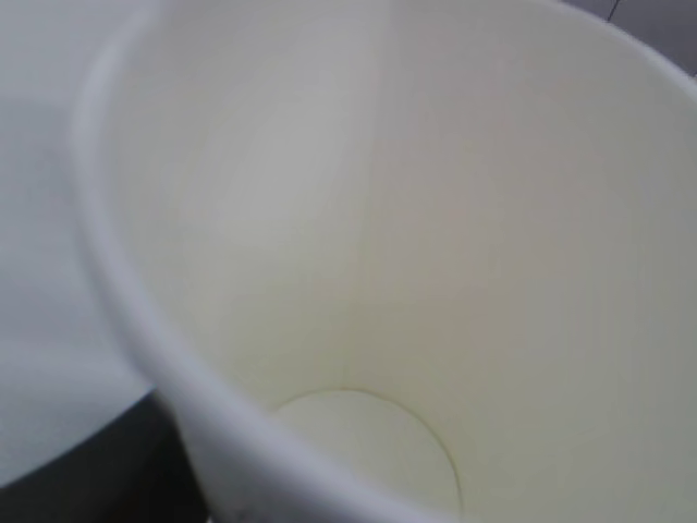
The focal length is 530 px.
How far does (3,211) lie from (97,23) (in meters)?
0.206

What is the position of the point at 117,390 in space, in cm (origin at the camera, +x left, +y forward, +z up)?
(8.6, 20.0, -5.4)

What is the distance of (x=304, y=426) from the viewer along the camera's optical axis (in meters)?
0.188

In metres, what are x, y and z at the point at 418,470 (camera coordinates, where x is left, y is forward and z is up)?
(-0.024, 0.182, -0.077)

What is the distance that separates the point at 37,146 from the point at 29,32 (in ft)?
0.451

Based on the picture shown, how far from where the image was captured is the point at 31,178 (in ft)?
0.901

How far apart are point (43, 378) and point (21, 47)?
0.264 metres

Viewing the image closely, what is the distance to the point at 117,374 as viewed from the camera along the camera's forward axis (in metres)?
0.205

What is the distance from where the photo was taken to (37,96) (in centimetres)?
32.5

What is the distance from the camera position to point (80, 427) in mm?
190

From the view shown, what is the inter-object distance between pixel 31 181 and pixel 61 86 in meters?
0.092

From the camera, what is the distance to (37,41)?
14.51 inches

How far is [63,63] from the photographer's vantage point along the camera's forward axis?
13.92 inches

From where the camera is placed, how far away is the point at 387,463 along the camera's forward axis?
7.19 inches

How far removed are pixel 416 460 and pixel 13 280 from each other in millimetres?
181

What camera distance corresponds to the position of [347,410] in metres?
0.193

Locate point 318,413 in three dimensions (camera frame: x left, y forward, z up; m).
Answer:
(0.011, 0.191, -0.060)
